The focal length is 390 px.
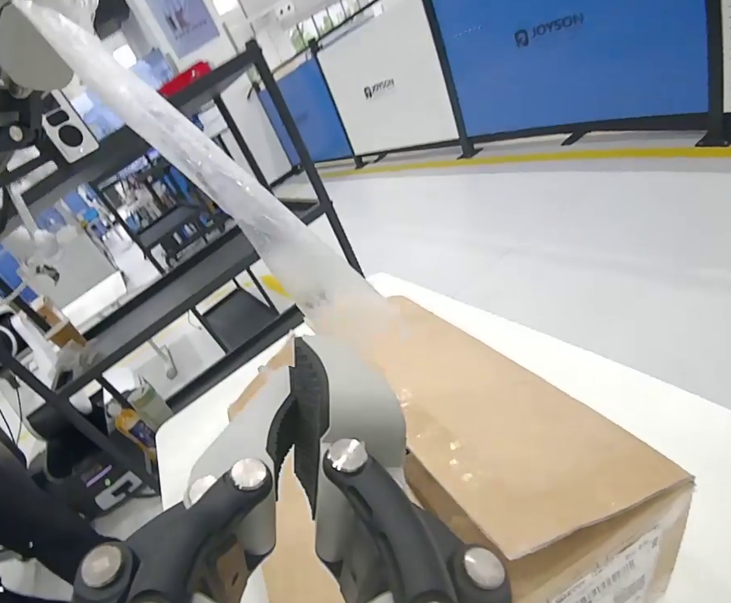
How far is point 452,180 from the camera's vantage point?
8.951 ft

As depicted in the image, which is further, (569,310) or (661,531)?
(569,310)

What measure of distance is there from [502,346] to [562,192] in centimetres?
177.4

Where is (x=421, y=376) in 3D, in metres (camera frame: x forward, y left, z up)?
(0.326, -0.045, -0.066)

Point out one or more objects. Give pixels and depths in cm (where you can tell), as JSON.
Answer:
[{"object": "box", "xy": [535, 438], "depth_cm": 24.9}, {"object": "tape", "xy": [190, 155]}]

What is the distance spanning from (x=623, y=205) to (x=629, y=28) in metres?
0.838

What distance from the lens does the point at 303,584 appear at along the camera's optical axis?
0.742ft

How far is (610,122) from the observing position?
2.214 m

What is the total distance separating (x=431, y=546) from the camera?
6.5 cm

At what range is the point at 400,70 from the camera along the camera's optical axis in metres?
2.903

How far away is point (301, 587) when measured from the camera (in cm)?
22.5

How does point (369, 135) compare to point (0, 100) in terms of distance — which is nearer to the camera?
point (0, 100)

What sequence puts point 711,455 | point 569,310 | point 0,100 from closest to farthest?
1. point 0,100
2. point 711,455
3. point 569,310

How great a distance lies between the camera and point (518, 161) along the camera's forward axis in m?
2.568

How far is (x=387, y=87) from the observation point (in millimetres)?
3062

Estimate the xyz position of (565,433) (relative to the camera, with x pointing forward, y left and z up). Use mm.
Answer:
(248, -122, -83)

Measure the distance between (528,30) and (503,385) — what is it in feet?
8.271

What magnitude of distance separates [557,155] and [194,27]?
3143 mm
